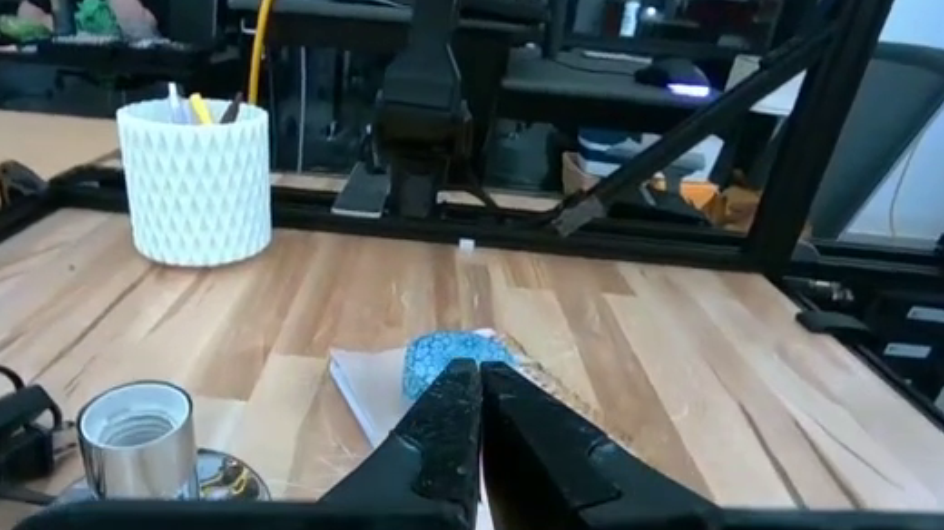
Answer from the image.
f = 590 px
Q: What does the white patterned cup measure across?
A. 5.4 cm
B. 11.3 cm
A: B.
Q: depth from camera for the white patterned cup
A. 26.1 cm
B. 8.4 cm
C. 45.9 cm
D. 14.8 cm
A: C.
Q: For this image, determine the depth of the shiny round socket.
A. 86.1 cm
B. 169.7 cm
C. 22.2 cm
D. 43.7 cm
A: C.
